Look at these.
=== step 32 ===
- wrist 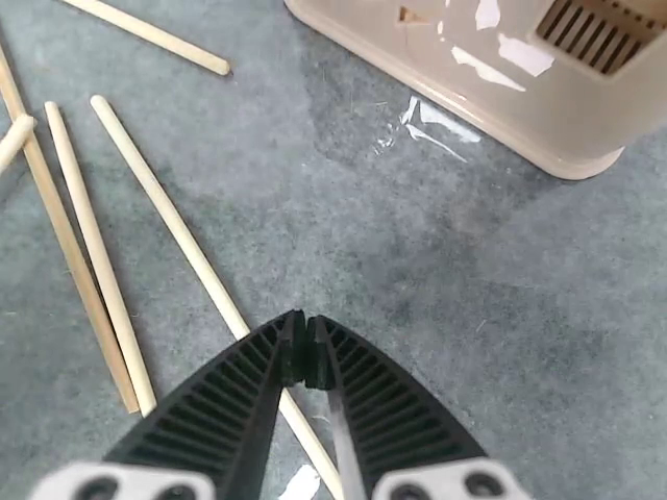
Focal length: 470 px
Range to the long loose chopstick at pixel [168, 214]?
0.180m.
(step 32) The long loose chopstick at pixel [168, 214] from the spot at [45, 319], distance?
0.061m.
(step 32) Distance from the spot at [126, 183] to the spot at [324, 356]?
0.118m.
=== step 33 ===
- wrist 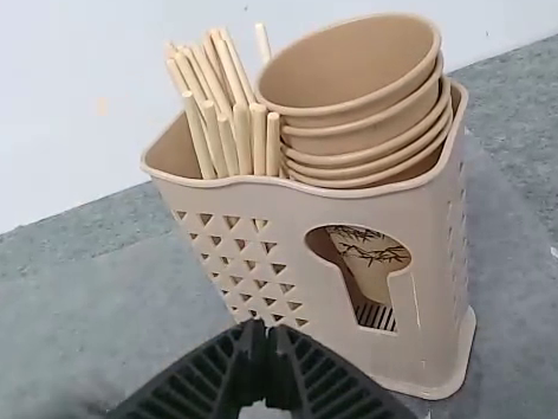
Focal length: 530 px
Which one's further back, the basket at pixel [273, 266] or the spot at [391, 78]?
The basket at pixel [273, 266].
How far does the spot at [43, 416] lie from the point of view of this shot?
0.365m.
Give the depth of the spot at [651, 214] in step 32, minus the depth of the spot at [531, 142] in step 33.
-0.269m.
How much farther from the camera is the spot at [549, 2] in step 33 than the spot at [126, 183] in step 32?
0.363m.
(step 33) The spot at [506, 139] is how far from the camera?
0.458m.
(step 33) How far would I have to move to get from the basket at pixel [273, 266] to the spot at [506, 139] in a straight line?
0.284m.
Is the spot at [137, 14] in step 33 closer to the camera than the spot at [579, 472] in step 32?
No.
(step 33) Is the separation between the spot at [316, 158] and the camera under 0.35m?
Yes.
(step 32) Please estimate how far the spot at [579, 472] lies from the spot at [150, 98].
0.214m.
